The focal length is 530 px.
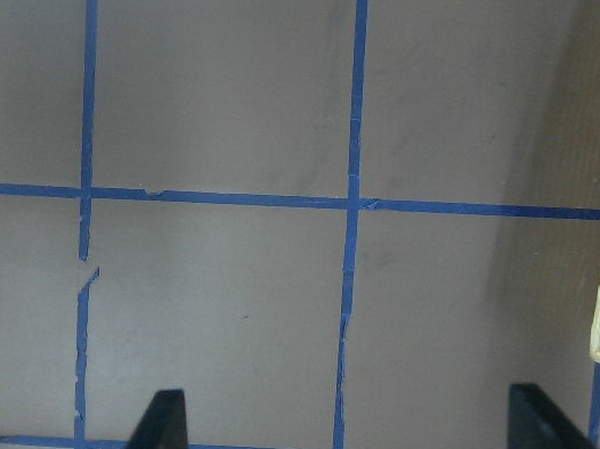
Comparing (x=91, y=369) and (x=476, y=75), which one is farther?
(x=91, y=369)

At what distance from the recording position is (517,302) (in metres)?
0.49

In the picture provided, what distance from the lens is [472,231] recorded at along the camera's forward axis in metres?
0.48

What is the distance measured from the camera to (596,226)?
481mm

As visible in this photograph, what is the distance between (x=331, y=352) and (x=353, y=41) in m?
0.28

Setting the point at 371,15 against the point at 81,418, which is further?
the point at 81,418

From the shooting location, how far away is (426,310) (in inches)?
19.28

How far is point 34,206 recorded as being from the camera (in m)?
0.49

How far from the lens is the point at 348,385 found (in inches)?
19.58

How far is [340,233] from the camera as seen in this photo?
485mm

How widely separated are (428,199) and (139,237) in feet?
0.87

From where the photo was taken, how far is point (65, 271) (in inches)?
19.39

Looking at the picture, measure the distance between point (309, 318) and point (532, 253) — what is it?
212 mm

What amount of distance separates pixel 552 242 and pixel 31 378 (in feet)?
1.64

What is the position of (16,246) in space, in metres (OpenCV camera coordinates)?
(-0.262, 0.021, 0.491)

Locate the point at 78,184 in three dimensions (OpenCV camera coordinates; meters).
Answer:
(-0.203, -0.037, 0.485)

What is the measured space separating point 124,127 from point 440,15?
30.1 cm

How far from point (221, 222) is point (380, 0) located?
24.5 centimetres

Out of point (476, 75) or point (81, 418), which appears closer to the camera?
point (476, 75)

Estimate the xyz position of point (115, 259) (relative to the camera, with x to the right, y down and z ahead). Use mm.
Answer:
(-170, 32, 491)

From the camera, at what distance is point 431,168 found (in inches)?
18.81
